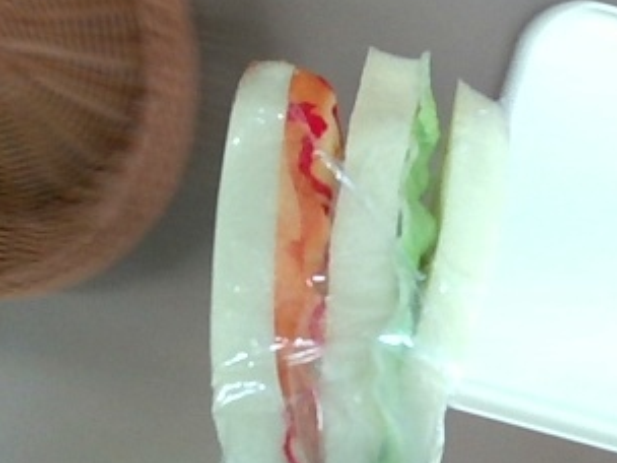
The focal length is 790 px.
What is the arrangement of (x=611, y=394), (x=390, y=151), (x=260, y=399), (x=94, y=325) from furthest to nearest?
1. (x=94, y=325)
2. (x=611, y=394)
3. (x=390, y=151)
4. (x=260, y=399)

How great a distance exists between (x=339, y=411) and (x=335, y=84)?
1.122 ft

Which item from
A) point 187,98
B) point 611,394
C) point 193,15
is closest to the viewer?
point 187,98

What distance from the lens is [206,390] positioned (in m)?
0.548

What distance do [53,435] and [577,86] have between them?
43.3 centimetres

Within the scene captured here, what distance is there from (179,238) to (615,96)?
10.82 inches

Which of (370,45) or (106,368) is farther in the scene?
(106,368)

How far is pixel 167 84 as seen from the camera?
16.02 inches

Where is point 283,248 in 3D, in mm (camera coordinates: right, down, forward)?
(-4, 3, 138)

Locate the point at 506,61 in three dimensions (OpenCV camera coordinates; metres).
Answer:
(0.109, -0.093, 0.422)

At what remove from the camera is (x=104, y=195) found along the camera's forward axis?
0.470 m

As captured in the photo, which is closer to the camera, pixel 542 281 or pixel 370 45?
pixel 370 45

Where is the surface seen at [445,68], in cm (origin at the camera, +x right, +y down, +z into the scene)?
(7.7, -9.1, 43.1)

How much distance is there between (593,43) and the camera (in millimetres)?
406

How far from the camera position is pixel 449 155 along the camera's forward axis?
0.152 meters

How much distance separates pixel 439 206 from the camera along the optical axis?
14.8 centimetres

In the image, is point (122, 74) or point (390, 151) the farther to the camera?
point (122, 74)

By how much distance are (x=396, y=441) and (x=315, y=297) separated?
1.07 inches

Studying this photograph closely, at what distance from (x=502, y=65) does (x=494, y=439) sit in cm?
24.9

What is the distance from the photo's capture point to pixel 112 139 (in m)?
0.470

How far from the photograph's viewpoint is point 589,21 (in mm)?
402

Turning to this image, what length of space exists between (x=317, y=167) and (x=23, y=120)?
378 mm

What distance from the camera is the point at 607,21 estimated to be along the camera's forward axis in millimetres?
401
